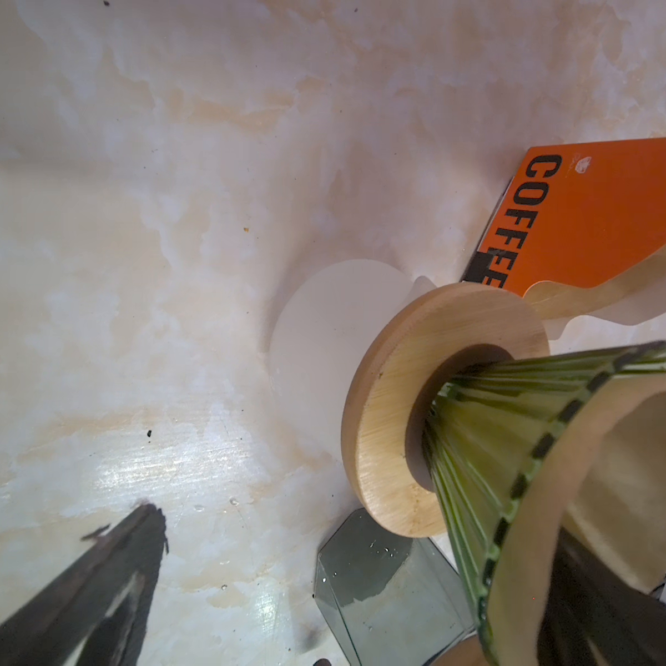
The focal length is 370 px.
(1) Say whether the wooden collar located at (388, 415) is less than 2 cm from the pincer tips.
Solution: no
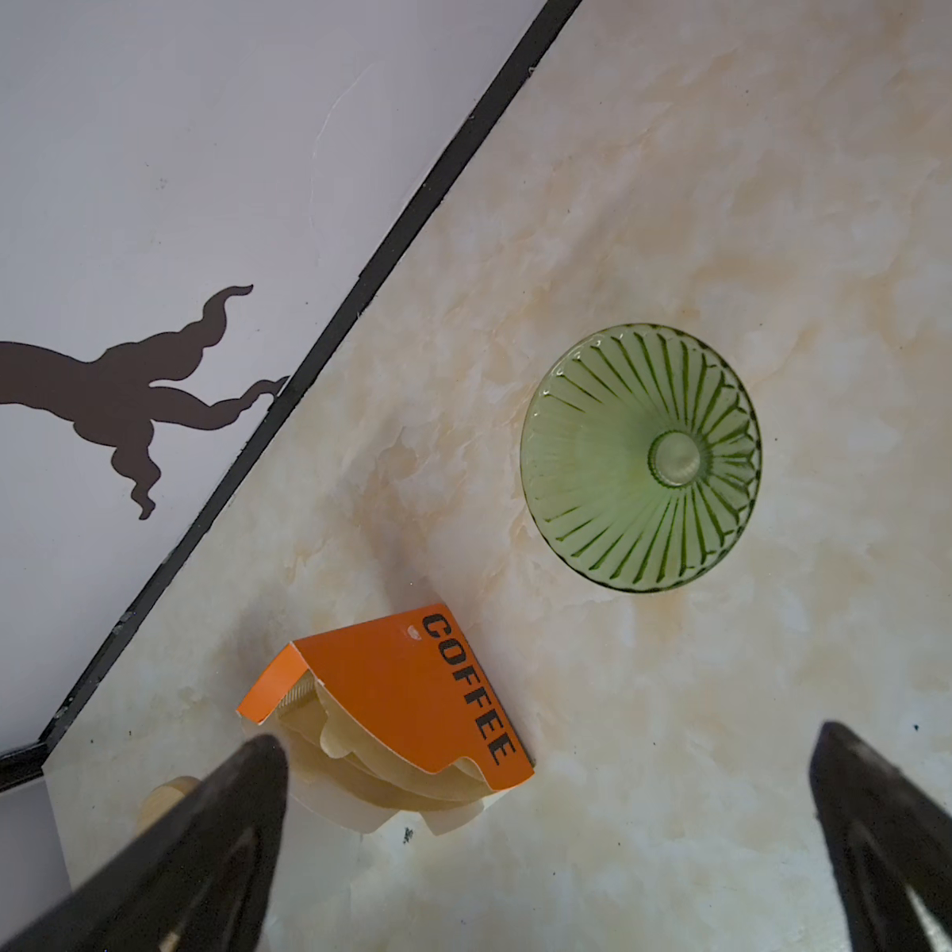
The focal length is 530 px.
(2) Say whether the orange filter pack is less than 10 cm from the pincer tips.
Solution: no
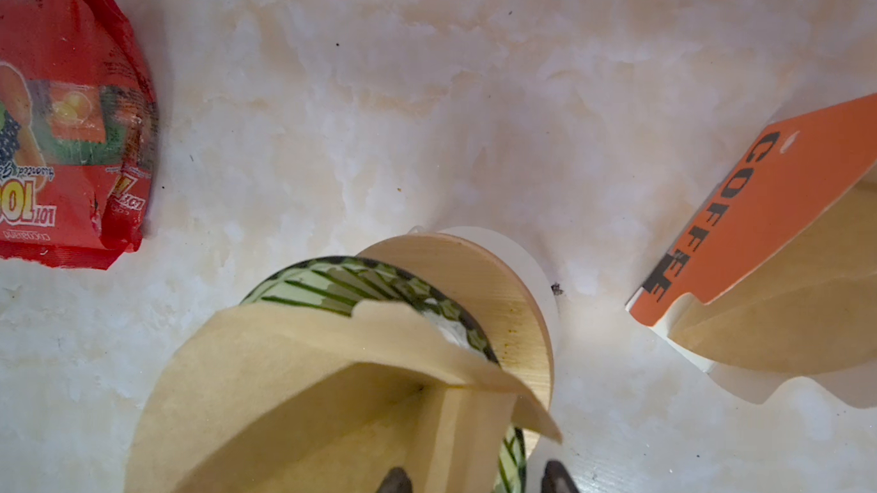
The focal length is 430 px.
(3) Say whether the green dripper located at (335, 283) is less than 10 cm from the pincer tips.
Solution: yes
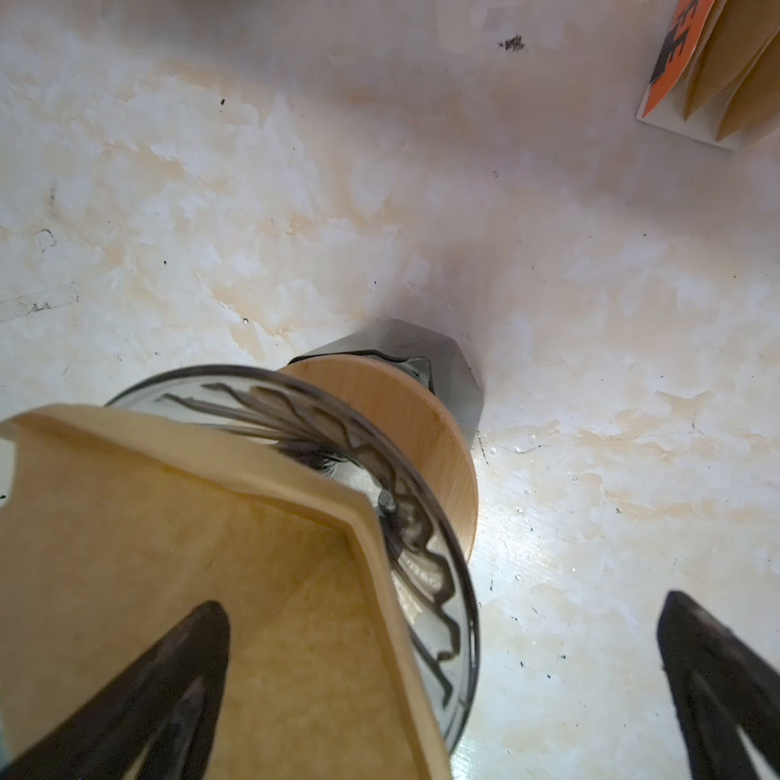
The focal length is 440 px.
(4) Say whether the orange label located at (680, 55) is less than 50 cm from the pincer tips.
Solution: yes
